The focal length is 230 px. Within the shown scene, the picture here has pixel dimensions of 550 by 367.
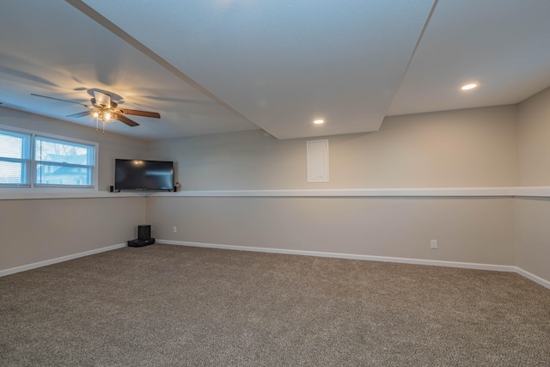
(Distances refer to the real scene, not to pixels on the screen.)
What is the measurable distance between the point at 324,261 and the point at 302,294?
4.22 feet

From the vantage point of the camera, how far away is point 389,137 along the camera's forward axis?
3805mm

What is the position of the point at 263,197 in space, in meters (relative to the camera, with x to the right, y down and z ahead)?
(-0.23, 0.27, 4.53)

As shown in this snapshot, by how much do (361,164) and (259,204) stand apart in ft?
6.62

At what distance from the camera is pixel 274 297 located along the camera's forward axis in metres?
2.56

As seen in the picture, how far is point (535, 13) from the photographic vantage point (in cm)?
161

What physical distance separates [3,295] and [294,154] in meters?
4.27

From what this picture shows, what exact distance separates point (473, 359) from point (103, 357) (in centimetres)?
262

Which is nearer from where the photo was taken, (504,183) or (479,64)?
(479,64)

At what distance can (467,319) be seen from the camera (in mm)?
2115

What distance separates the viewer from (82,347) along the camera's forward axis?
1.77m

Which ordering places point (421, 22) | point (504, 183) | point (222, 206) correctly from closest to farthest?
point (421, 22), point (504, 183), point (222, 206)

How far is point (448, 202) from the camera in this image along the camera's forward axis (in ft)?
11.5

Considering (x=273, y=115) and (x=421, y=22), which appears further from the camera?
(x=273, y=115)

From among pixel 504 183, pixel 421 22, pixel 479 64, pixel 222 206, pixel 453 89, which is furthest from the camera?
pixel 222 206

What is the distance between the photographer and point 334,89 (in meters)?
2.29

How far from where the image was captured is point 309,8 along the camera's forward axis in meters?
1.28

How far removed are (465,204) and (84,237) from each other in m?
6.42

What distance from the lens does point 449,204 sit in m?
3.50

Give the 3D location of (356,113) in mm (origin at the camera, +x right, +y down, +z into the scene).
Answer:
(1040, -903, 2973)

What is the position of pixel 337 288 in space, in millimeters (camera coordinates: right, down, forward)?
(750, 1262, 2793)

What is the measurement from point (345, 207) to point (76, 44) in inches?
153

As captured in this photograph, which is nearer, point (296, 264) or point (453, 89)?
point (453, 89)
